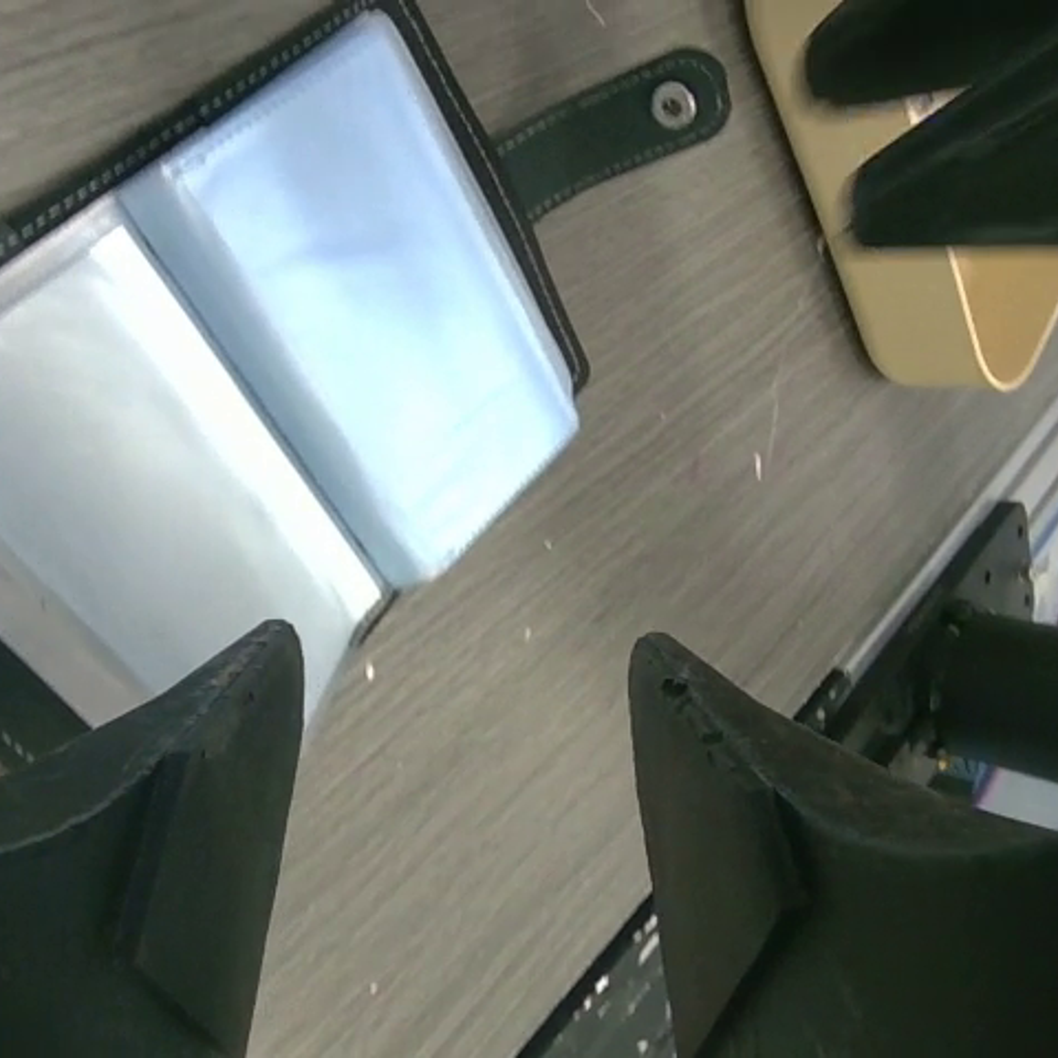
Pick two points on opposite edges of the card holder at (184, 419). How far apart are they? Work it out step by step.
Real size ~ 9.8 cm
Opposite edges: (115, 150), (401, 590)
Size in the image = sqrt((401 - 115)**2 + (590 - 150)**2) = 525 px
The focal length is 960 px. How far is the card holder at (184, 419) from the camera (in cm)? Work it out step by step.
Distance = focal length * real size / size in the image = 960 * 9.8 / 525 = 17.9 cm
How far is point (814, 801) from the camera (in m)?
0.079
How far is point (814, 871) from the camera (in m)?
0.068
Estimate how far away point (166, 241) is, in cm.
16.1
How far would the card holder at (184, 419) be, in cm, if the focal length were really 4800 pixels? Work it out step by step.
Distance = focal length * real size / size in the image = 4800 * 9.8 / 525 = 89.6 cm
